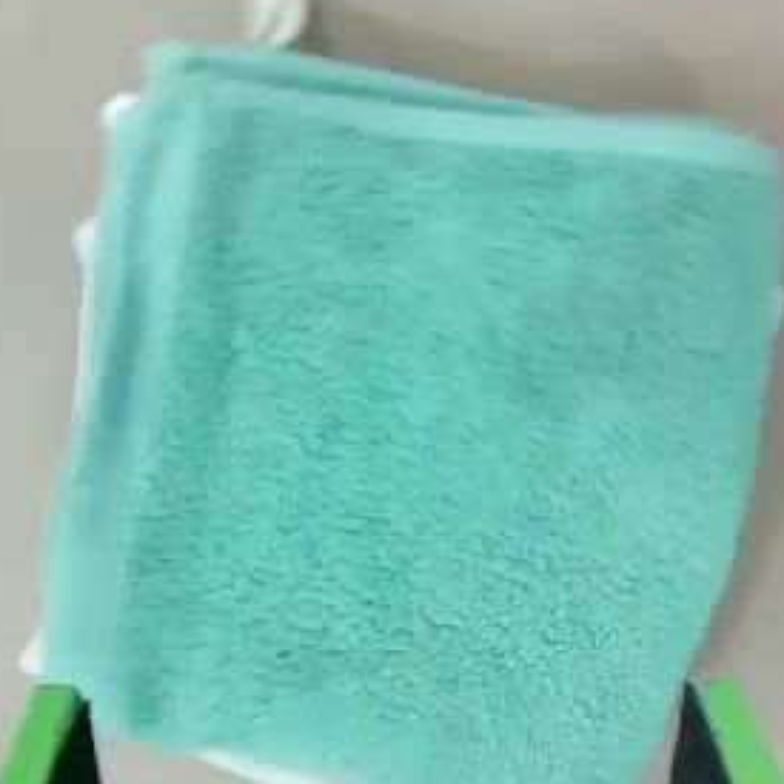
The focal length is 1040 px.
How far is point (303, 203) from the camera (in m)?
0.246
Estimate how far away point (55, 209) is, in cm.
31.8
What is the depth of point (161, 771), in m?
0.349
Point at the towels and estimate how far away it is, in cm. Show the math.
Pixel: (417, 565)
Opposite edges: (74, 409), (740, 522)
Apparent size = sqrt((740 - 74)^2 + (522 - 409)^2) = 676 px
Actual size: about 17.4 cm
Distance from the camera = focal length * actual size / apparent size = 1040 * 17.4 / 676 = 26.8 cm
